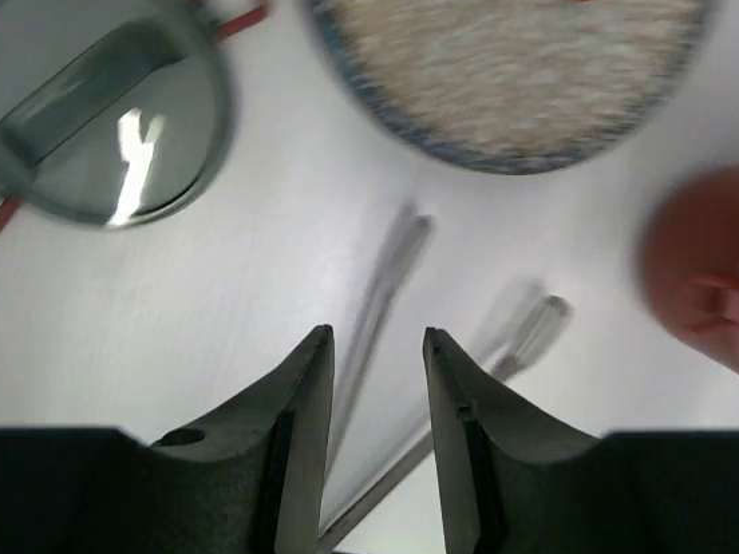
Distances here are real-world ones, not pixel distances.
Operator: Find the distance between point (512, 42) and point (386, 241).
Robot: around 0.145 metres
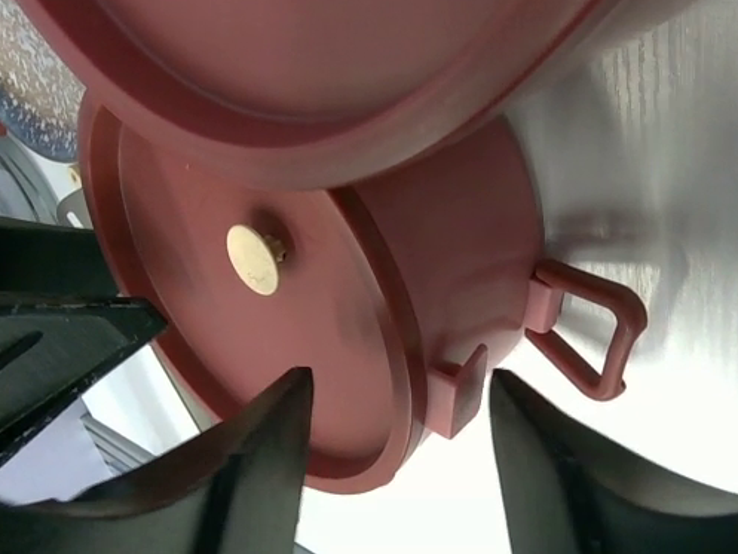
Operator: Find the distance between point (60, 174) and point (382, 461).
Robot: around 0.346 metres
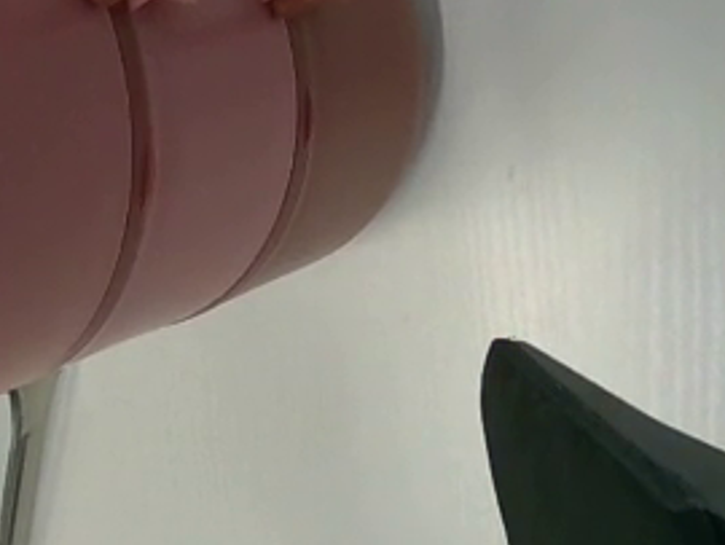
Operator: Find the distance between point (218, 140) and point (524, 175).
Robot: around 0.141 metres
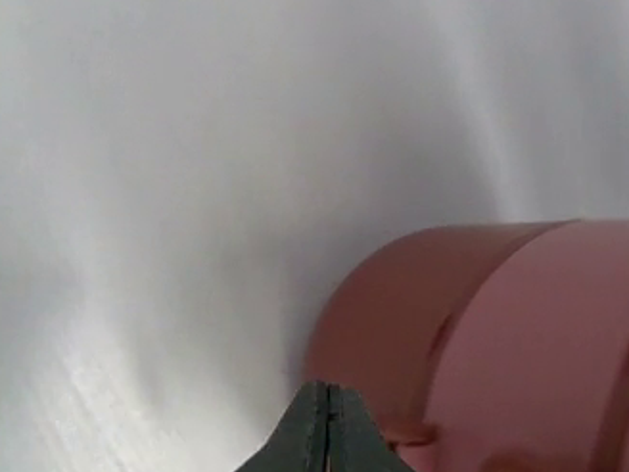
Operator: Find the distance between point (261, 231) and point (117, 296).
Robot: around 0.060 metres
